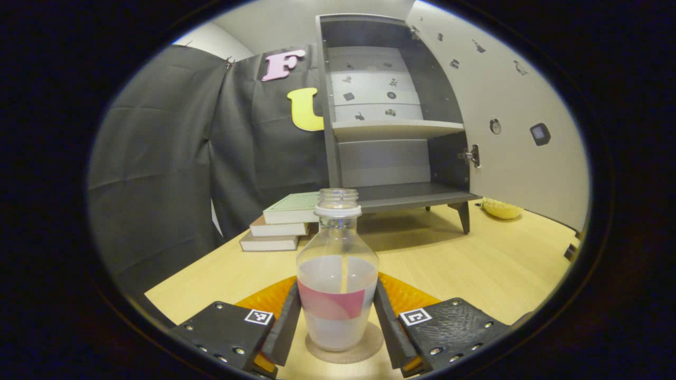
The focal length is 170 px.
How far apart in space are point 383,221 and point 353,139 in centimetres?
34.6

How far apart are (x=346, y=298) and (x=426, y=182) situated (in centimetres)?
59.9

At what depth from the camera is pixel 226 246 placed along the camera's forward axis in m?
0.461

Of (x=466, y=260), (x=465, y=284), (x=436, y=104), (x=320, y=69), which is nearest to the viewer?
(x=465, y=284)

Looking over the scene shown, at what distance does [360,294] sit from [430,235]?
0.432 meters

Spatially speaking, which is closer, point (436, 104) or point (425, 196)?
point (425, 196)

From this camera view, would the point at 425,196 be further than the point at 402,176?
No

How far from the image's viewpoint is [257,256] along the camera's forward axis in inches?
16.16

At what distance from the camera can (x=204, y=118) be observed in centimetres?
69.2

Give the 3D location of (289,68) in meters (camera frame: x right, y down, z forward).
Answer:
(-0.314, -0.917, 0.775)

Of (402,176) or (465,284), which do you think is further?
(402,176)

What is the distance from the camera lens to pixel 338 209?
105 mm

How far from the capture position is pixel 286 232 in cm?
45.4

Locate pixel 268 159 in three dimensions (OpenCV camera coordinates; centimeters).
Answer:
(-35.5, -19.7, 80.2)

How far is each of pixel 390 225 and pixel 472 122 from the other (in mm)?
451

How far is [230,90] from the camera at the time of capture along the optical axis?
0.765 meters

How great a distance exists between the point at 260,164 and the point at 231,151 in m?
0.227

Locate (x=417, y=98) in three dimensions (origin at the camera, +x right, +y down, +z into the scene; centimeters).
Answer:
(34.8, -46.7, 56.7)

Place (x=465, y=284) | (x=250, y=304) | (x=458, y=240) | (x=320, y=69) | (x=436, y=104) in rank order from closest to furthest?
(x=250, y=304) → (x=465, y=284) → (x=320, y=69) → (x=458, y=240) → (x=436, y=104)

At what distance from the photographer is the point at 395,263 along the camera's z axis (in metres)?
0.336

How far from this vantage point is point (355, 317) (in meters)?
0.098

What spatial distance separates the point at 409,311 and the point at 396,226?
0.490 m

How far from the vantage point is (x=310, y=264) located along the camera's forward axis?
0.331 ft
